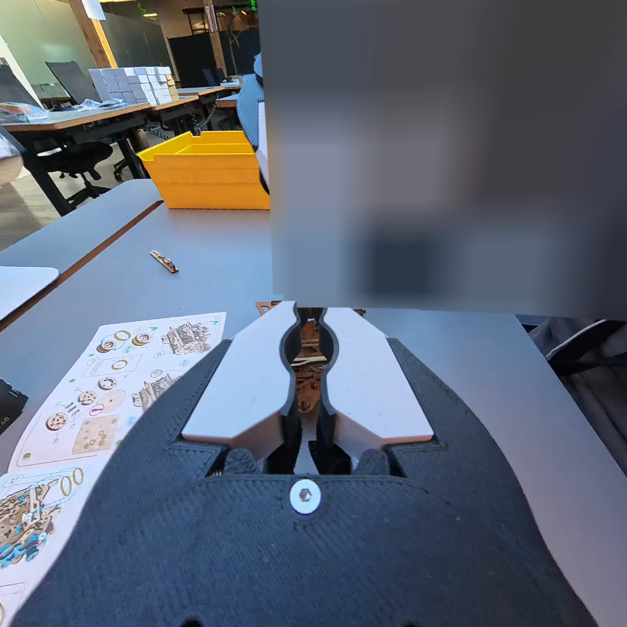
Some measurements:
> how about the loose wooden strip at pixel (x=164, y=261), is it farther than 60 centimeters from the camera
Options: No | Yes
No
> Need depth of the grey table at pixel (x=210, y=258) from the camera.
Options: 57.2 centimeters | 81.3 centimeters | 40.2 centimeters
40.2 centimeters
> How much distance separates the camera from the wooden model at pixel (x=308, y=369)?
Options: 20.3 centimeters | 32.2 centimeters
20.3 centimeters
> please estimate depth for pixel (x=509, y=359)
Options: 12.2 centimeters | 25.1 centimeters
25.1 centimeters
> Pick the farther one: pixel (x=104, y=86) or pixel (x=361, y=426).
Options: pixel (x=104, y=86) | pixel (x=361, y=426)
pixel (x=104, y=86)
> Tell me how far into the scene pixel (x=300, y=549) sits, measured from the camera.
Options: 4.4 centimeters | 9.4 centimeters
4.4 centimeters
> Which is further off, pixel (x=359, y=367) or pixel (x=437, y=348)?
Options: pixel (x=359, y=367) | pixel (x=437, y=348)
pixel (x=437, y=348)
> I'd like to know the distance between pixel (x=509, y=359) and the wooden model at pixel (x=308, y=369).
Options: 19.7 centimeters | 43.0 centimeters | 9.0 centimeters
19.7 centimeters
